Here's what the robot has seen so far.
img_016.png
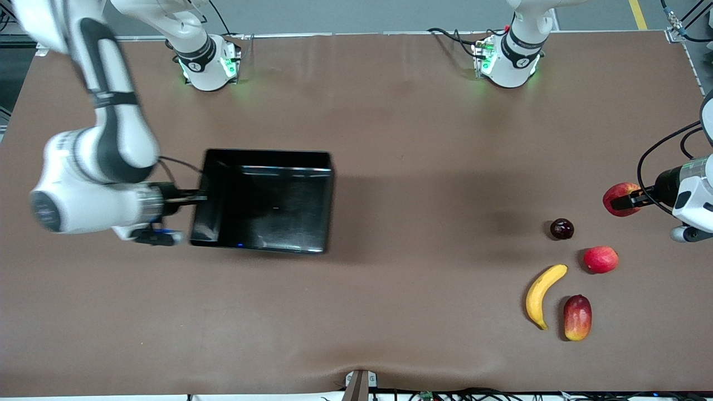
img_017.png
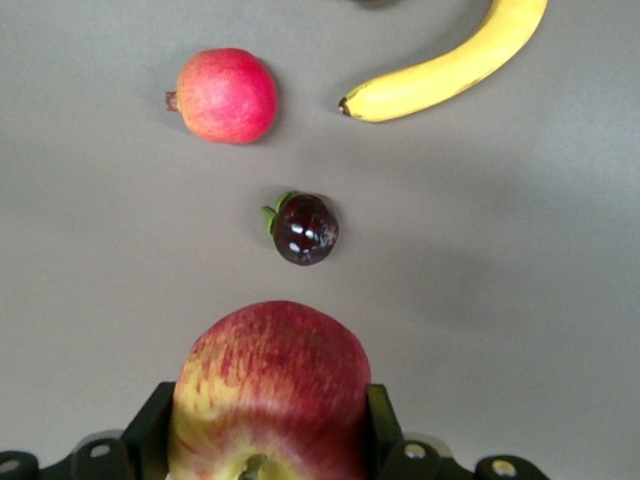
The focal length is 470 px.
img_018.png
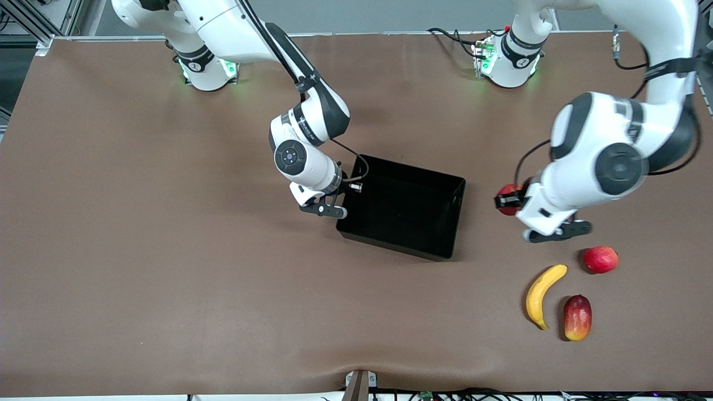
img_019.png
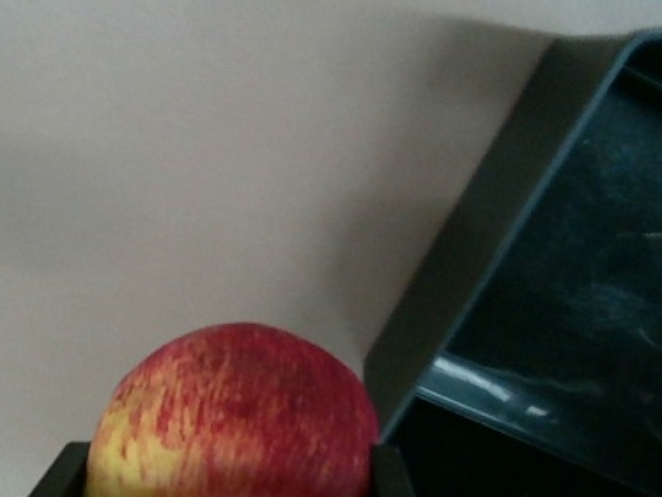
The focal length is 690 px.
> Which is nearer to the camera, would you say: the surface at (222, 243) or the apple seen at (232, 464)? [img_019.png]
the apple seen at (232, 464)
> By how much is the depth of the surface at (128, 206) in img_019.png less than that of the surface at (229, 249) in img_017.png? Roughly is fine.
6 cm
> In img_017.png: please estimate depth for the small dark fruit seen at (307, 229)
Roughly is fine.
39 cm
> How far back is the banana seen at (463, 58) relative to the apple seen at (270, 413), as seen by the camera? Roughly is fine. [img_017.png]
24 cm
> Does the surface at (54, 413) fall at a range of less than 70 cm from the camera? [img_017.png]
yep
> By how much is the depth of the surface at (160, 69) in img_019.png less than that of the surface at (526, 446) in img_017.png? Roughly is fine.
15 cm
